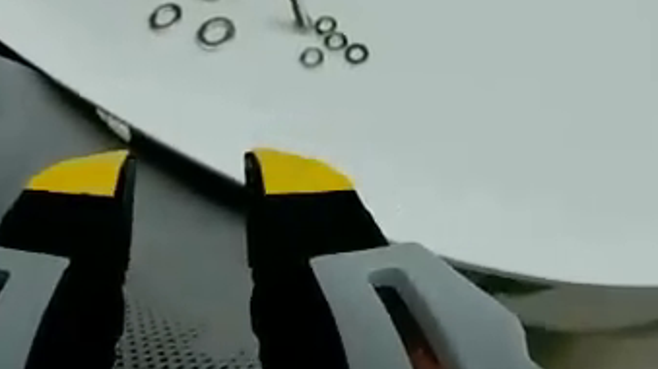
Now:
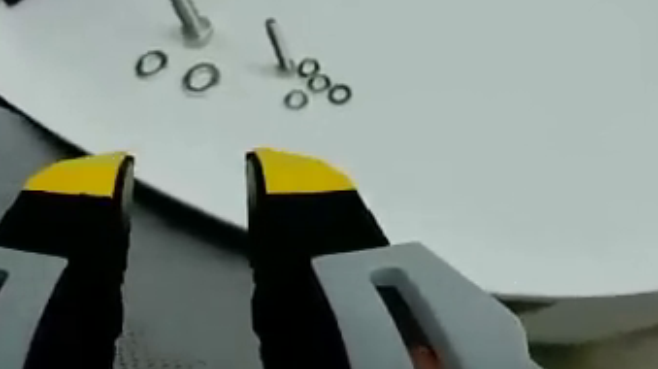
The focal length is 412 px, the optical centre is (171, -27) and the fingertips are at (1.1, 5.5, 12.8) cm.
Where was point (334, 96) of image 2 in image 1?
[350, 55]
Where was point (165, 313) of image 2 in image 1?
[171, 280]
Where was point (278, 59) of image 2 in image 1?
[295, 14]
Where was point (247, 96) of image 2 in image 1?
[262, 51]
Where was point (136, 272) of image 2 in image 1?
[142, 245]
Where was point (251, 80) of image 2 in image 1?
[267, 35]
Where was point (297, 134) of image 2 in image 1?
[311, 95]
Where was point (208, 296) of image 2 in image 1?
[212, 262]
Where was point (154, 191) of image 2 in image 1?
[162, 147]
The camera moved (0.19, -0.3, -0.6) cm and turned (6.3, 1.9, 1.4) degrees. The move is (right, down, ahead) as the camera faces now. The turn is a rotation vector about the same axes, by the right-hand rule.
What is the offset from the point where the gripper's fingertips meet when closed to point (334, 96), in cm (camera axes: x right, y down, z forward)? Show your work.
Same point in image 1: (350, 55)
Lens distortion: too large to triangulate
Depth ≈ 29.4 cm
Right of the camera ≈ 12.7 cm
Down from the camera ≈ 9.6 cm
From the fingertips = (right, down, depth) − fingertips = (12.7, 9.6, 29.4) − (1.1, 5.5, 12.8) = (11.6, 4.1, 16.6) cm
Is that point where the fingertips would close? no
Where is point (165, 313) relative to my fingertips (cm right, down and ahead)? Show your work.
Same point in image 1: (171, 280)
Lens distortion: too large to triangulate
Depth ≈ 19.5 cm
Right of the camera ≈ -0.3 cm
Down from the camera ≈ 21.5 cm
From the fingertips = (right, down, depth) − fingertips = (-0.3, 21.5, 19.5) − (1.1, 5.5, 12.8) = (-1.4, 16.0, 6.7) cm
Is that point where the fingertips would close? no
